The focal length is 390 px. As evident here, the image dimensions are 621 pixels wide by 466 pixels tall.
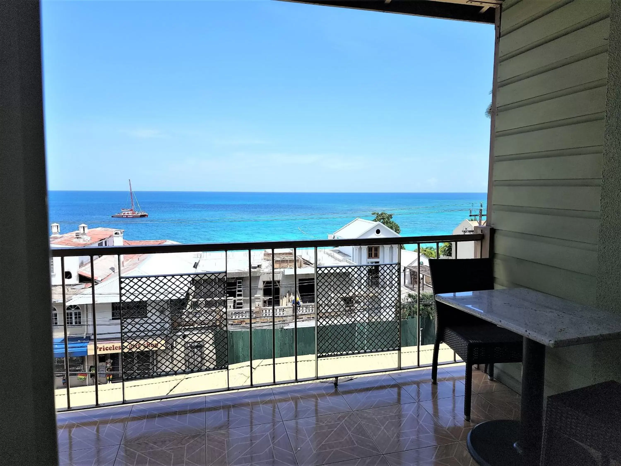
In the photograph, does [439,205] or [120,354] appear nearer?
[120,354]

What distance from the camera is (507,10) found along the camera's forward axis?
2.67 metres

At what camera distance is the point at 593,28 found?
2.01 metres

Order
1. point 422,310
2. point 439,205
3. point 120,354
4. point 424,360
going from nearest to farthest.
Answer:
1. point 120,354
2. point 424,360
3. point 422,310
4. point 439,205

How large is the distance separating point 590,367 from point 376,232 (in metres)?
22.8

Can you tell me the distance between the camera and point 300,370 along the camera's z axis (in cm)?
623

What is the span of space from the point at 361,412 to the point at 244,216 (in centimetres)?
3103

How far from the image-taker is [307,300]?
282 cm

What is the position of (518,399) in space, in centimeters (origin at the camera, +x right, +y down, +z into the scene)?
(133, 106, 252)

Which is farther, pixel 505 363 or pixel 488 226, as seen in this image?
pixel 488 226

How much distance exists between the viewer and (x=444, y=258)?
272 centimetres

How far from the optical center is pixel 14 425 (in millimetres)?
647

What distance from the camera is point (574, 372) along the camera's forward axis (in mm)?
2168

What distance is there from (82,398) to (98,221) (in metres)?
31.3

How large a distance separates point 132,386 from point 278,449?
1266 millimetres

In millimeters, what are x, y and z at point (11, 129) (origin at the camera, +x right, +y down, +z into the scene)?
(-475, -165, 627)

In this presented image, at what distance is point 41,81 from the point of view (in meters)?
0.68

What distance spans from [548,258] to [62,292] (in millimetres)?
2814

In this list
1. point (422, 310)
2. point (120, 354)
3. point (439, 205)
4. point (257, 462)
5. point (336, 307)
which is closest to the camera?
point (257, 462)

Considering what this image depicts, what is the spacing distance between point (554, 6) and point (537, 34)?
0.17m

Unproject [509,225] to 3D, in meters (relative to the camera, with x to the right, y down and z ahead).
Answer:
(1.37, -0.05, 2.72)

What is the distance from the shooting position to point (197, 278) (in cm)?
254

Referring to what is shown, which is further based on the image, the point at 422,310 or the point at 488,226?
the point at 422,310
